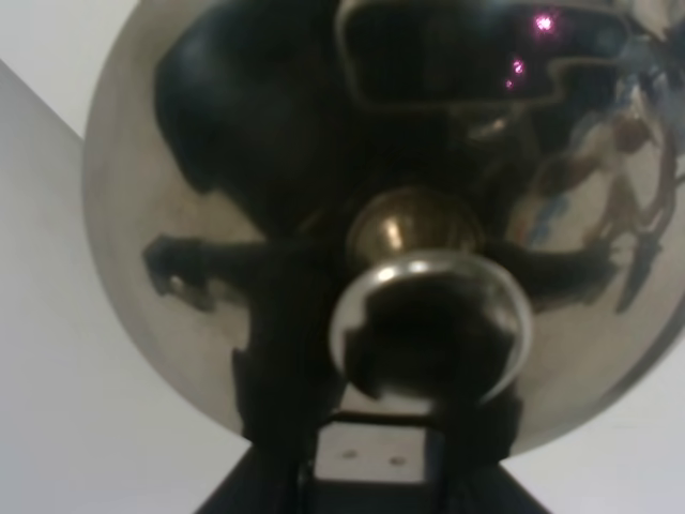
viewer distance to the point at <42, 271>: 33.8 cm.
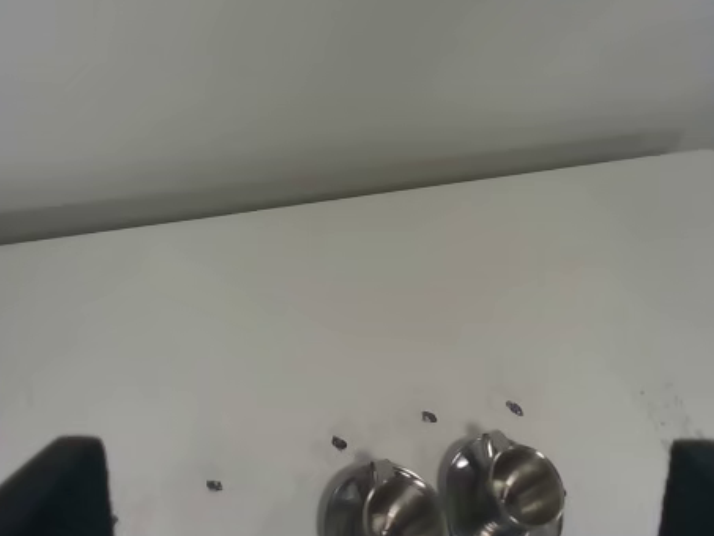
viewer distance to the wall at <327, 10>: 65.4 cm.
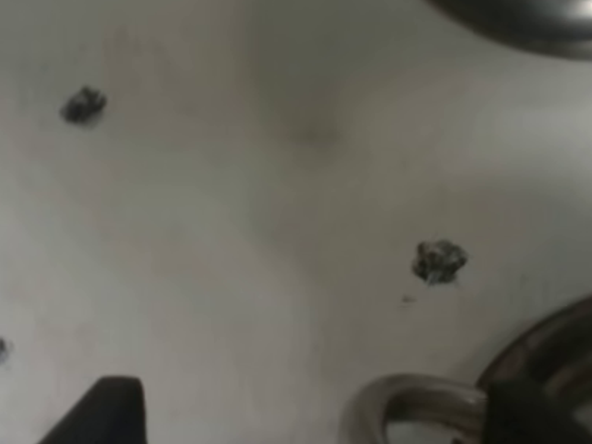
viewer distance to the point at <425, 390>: 19.5 cm.
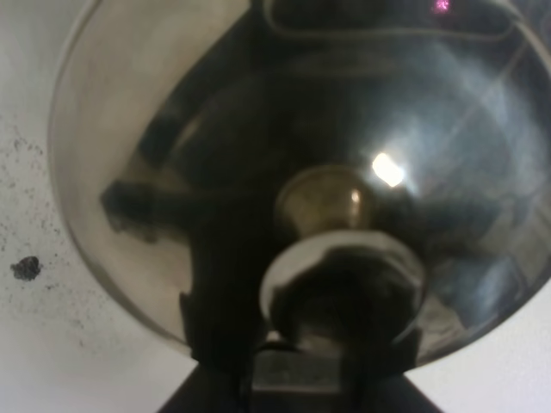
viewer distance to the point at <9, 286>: 18.5 cm.
